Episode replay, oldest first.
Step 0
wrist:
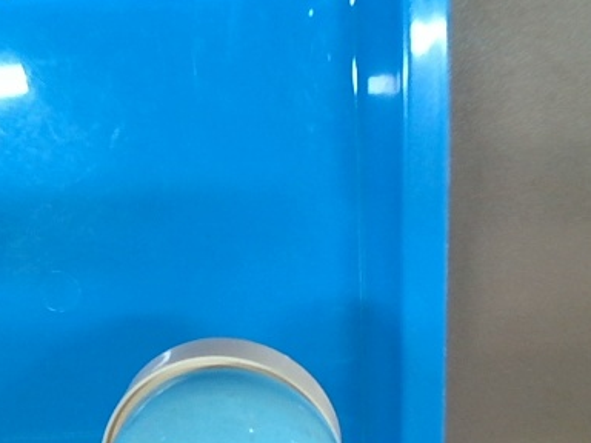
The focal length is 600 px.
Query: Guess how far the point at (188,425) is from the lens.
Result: 0.13 metres
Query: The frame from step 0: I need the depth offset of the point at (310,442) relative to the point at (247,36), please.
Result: -0.07 metres
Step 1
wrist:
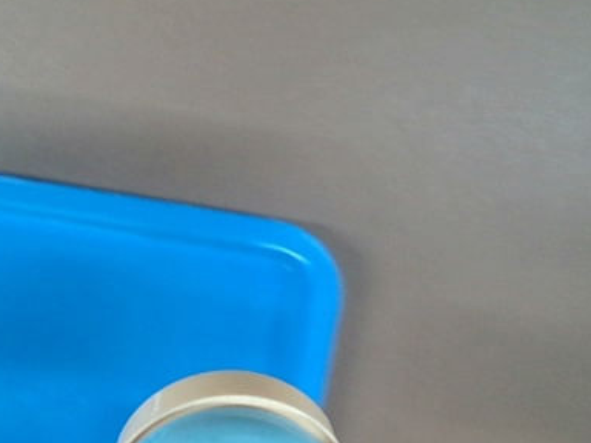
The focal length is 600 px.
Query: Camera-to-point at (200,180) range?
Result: 0.32 metres
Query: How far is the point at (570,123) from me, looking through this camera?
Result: 0.31 metres
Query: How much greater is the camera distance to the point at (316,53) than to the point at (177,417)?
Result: 0.18 metres
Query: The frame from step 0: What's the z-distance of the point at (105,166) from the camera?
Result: 0.21 metres
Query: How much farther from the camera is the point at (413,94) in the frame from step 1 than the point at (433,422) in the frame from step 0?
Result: 0.12 metres
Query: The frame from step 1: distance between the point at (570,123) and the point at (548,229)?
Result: 0.06 metres
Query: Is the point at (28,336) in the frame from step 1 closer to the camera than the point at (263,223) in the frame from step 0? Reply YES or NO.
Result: NO
